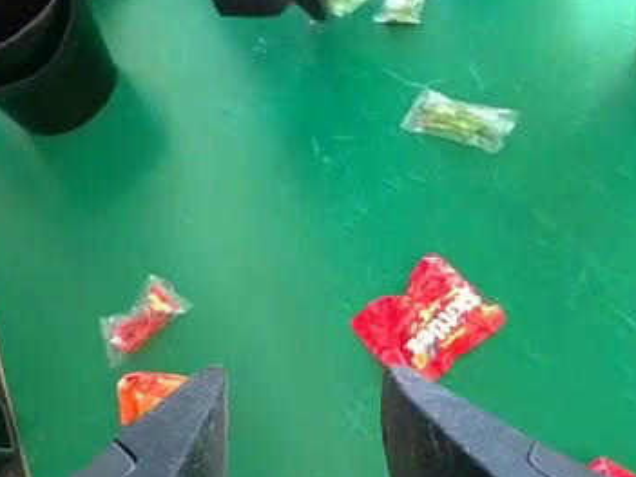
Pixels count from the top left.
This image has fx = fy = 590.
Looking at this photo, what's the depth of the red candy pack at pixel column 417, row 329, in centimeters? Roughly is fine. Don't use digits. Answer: thirty-nine centimetres
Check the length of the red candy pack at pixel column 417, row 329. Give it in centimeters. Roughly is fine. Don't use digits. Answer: eight centimetres
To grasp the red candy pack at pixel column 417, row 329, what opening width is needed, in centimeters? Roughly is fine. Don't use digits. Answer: five centimetres
